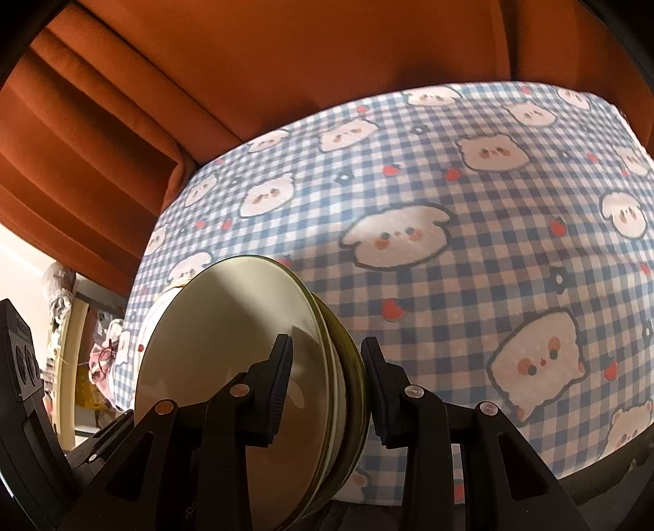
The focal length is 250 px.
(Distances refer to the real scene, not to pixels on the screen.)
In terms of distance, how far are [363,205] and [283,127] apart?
0.32 meters

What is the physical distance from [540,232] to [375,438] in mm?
261

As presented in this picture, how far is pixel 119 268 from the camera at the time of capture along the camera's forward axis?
0.84 metres

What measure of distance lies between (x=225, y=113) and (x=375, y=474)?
0.63 metres

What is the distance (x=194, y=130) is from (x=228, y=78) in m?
0.15

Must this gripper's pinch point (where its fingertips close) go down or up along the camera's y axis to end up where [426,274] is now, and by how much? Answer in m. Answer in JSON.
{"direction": "up", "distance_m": 0.042}

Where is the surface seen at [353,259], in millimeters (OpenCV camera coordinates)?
(29, -21, 262)

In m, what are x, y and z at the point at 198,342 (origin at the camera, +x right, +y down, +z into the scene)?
(-0.076, 0.037, 0.134)

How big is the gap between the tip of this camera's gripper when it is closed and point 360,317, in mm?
110

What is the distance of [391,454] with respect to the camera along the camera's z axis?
171 mm

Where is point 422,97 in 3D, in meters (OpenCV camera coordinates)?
(0.174, -0.330, 0.341)

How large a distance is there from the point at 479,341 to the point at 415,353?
59 mm

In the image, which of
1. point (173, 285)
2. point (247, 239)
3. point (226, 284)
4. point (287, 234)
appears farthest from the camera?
point (173, 285)

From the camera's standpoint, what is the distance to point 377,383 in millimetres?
80

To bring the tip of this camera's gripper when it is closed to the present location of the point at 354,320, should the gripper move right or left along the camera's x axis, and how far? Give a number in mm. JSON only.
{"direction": "right", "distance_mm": 27}

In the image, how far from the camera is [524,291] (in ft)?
0.59

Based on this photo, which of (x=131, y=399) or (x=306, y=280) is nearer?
(x=306, y=280)

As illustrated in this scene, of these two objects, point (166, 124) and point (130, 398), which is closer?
point (130, 398)

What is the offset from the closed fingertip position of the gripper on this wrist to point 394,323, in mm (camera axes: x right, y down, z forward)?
(62, 3, 91)

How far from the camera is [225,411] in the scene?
0.06 metres

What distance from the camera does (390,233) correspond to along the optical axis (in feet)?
0.85

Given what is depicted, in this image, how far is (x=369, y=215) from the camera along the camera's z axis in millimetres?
279

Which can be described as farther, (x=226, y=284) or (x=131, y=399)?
(x=131, y=399)

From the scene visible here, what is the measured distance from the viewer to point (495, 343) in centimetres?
17.5

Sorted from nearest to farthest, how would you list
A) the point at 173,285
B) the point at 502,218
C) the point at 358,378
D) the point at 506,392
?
1. the point at 358,378
2. the point at 506,392
3. the point at 502,218
4. the point at 173,285

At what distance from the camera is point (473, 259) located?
0.21m

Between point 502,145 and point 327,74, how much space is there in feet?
1.07
